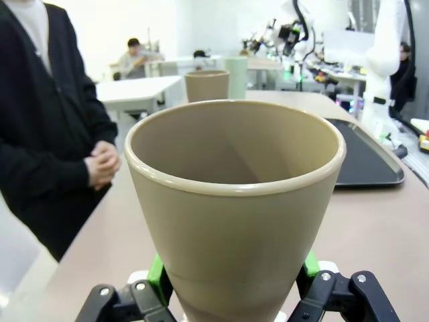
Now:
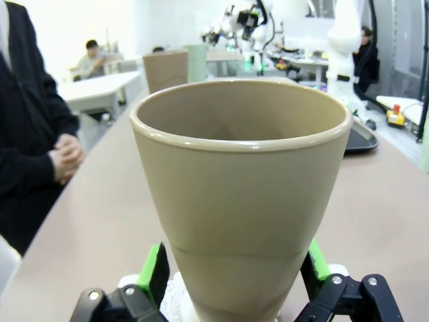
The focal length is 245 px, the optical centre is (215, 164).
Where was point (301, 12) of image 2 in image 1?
[342, 23]
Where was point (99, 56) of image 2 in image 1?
[140, 54]
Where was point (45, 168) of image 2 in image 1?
[80, 173]
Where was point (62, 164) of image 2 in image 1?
[97, 171]
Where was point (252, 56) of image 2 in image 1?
[292, 65]
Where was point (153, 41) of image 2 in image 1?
[195, 44]
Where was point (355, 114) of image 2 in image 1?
[388, 138]
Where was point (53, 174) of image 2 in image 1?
[88, 180]
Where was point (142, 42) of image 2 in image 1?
[183, 44]
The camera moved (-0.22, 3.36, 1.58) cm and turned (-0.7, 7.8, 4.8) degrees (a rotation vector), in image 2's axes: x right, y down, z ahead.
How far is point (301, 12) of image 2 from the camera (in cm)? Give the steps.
In image 1: (342, 23)
Lens distortion: too large to triangulate
Depth ≈ 415.9 cm
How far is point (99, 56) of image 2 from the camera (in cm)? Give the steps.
In image 1: (140, 54)
Lens distortion: too large to triangulate
Depth ≈ 283.8 cm
